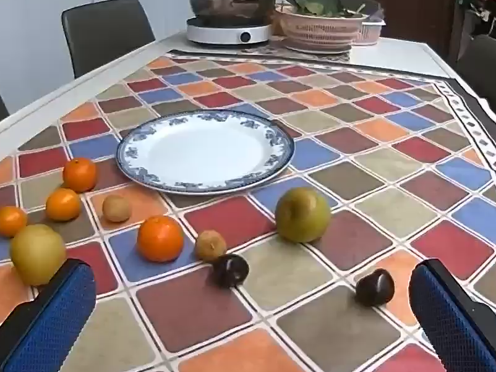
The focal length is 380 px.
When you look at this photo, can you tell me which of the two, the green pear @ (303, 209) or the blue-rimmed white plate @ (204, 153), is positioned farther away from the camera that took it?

blue-rimmed white plate

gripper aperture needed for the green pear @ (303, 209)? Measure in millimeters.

47

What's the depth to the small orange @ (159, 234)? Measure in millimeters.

293

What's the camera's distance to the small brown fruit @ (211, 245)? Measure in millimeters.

296

